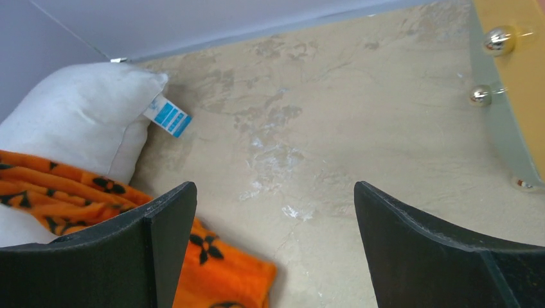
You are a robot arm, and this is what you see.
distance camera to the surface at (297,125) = 0.436 m
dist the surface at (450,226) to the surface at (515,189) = 0.276 m
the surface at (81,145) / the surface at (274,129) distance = 0.313 m
